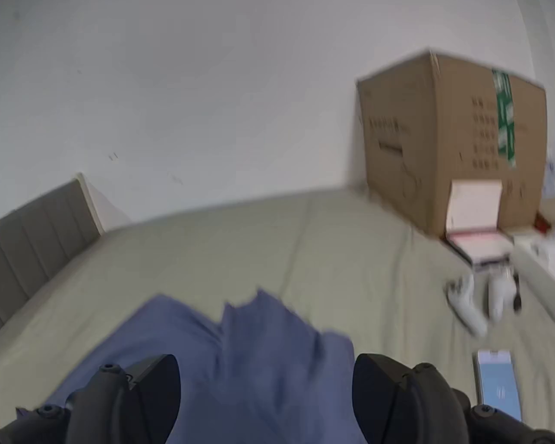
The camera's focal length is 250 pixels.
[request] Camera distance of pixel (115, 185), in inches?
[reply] 45.1in
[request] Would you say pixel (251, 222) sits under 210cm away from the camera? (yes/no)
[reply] Yes
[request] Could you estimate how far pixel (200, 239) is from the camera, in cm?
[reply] 81.4cm
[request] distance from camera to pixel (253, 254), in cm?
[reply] 65.4cm
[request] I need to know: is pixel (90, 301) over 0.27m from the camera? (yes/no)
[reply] Yes
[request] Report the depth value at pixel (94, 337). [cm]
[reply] 40.2cm
